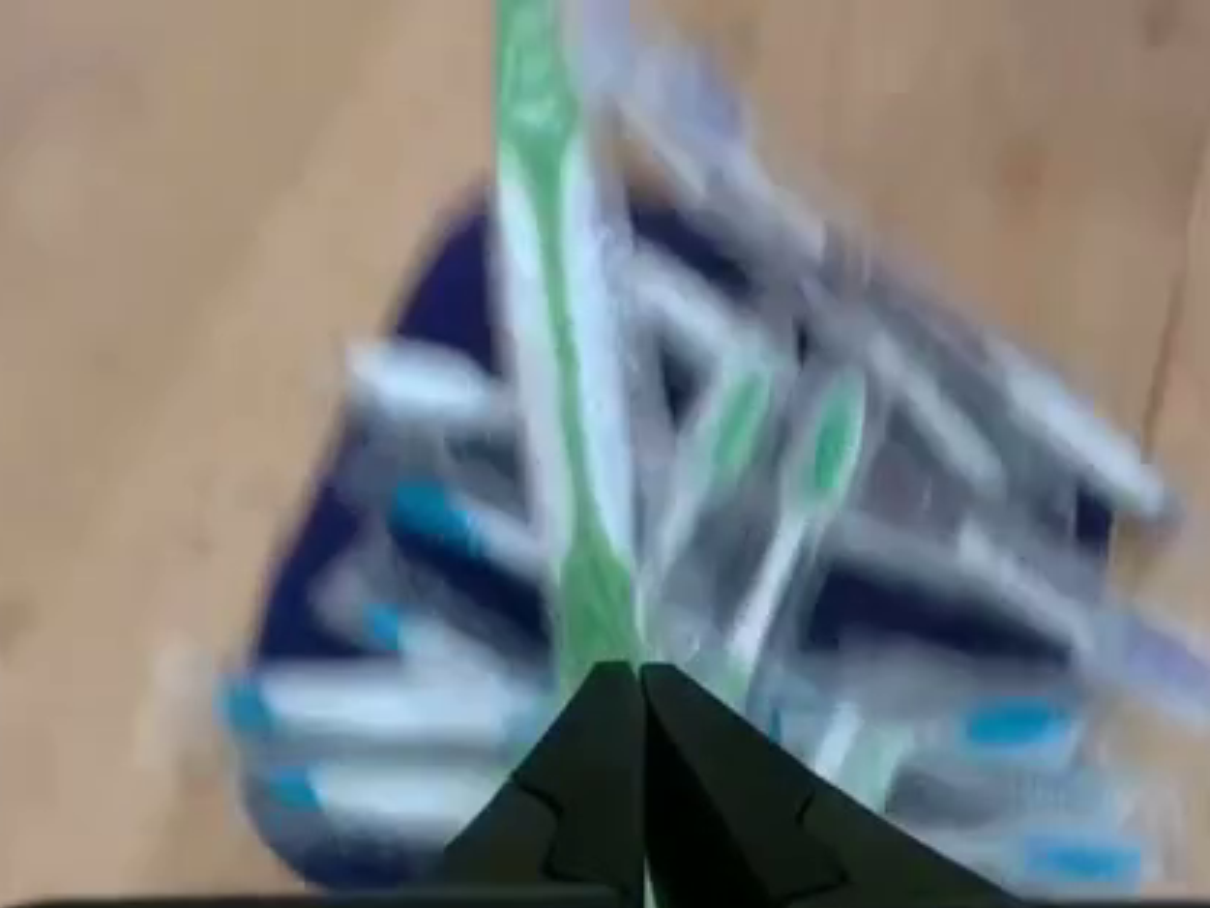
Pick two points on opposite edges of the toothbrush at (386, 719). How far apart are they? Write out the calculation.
Physical size ≈ 1.8 cm
Endpoints: (384, 750), (390, 666)
Size in the image = √((390 - 384)² + (750 - 666)²) = 84 px
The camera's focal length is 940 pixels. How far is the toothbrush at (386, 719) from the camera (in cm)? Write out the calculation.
Distance = focal length × physical size / size in the image = 940 × 1.8 / 84 = 20.1 cm
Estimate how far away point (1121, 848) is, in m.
0.201
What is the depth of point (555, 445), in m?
0.222
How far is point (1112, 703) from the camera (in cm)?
23.1
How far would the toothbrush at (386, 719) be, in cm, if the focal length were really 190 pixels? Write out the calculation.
Distance = focal length × physical size / size in the image = 190 × 1.8 / 84 = 4.1 cm
